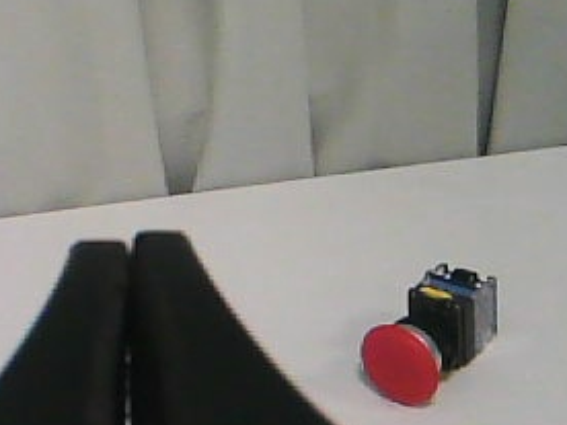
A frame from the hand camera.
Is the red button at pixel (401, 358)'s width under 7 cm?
yep

